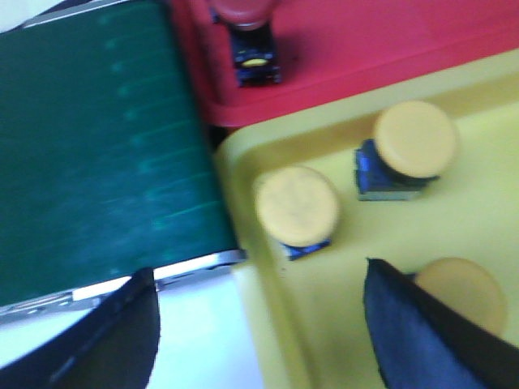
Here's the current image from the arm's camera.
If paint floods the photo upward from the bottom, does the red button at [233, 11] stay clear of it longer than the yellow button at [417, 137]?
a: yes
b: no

a

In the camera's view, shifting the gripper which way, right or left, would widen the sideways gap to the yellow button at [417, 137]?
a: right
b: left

b

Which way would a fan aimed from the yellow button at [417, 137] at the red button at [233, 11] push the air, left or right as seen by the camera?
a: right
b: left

b

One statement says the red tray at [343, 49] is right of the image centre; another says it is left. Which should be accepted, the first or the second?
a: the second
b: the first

b

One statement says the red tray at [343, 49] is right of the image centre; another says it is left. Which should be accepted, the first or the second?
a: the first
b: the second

a

